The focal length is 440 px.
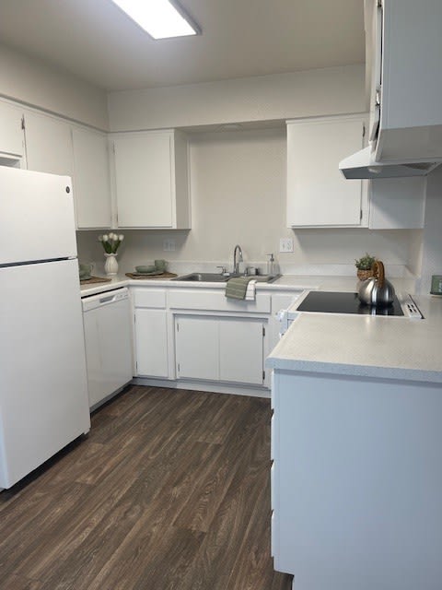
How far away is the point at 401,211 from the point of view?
101 inches

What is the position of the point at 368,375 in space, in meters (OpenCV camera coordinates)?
(0.44, 0.24, 1.33)

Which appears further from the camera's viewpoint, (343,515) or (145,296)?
(145,296)

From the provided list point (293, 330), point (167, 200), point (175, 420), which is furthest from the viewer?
point (167, 200)

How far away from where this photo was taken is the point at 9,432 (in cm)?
216

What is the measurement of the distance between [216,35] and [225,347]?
6.83 ft

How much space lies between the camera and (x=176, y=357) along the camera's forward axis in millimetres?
3531

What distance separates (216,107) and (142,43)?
2.95 ft

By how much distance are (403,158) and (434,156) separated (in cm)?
11

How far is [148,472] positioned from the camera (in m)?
2.40

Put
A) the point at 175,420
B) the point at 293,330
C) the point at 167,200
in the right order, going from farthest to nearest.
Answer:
the point at 167,200, the point at 175,420, the point at 293,330

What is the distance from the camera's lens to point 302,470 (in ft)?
4.86

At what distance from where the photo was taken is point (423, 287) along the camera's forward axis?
255 cm

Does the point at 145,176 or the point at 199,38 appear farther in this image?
the point at 145,176

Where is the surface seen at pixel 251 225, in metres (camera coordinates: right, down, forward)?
(0.27, -0.60, 3.82)

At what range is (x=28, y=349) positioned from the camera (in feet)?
7.43

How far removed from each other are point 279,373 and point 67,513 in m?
1.35

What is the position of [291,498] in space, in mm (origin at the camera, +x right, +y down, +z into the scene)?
(241, 696, 1511)

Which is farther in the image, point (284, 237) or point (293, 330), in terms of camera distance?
point (284, 237)

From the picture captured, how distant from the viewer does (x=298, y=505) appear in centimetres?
150

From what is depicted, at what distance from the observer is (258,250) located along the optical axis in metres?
3.83

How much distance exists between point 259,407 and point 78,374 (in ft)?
4.30

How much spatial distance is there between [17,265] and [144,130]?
1937 millimetres
